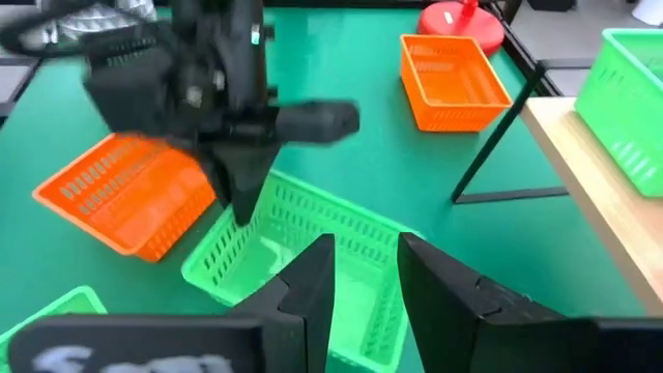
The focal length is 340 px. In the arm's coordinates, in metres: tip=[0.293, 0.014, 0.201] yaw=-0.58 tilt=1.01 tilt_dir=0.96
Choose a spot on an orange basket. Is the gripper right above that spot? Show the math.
Orange basket: pixel (474, 93)
Where the gripper would land: (333, 364)
Offset right in the picture ≈ 0.192 m
Offset up in the picture ≈ 0.334 m
Picture right, in the arm's axes = (cos(yaw), sin(yaw)) = (cos(-0.58), sin(-0.58)) = (0.836, -0.548)
Picture up, in the arm's axes = (-sin(yaw), cos(yaw)) = (0.548, 0.836)
Move = offset right × picture right + offset up × picture up = 0.192 × (0.836, -0.548) + 0.334 × (0.548, 0.836) = (0.344, 0.174) m
Goal = tip + move = (0.293, 0.014) + (0.344, 0.174) = (0.637, 0.188) m
Distance to move = √(0.344² + 0.174²) = 0.386 m
Lined up (within 0.02 m)? 0.386 ≥ 0.02, so no
